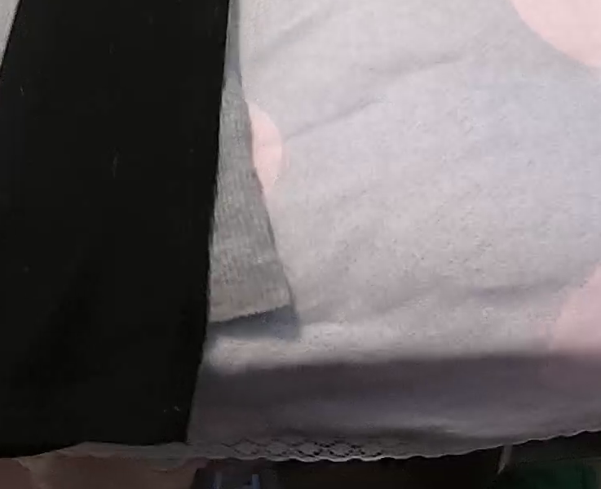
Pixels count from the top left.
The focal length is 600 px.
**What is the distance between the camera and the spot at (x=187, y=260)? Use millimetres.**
Approximately 188 millimetres.

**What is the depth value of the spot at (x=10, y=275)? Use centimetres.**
Approximately 19.0 centimetres.

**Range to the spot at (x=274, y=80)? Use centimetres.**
Approximately 22.1 centimetres.

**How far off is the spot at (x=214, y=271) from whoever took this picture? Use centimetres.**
Approximately 18.8 centimetres.

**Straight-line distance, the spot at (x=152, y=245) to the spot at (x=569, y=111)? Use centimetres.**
Approximately 15.7 centimetres.

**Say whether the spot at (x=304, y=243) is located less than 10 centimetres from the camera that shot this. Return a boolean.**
False

